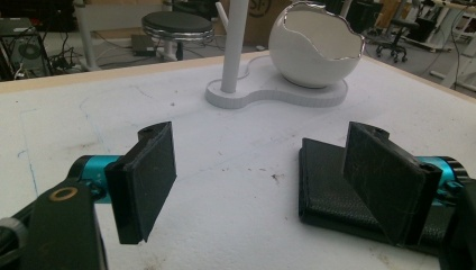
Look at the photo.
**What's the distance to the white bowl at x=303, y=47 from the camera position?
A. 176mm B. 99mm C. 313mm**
C. 313mm

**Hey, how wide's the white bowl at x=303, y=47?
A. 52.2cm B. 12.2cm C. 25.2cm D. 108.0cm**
B. 12.2cm

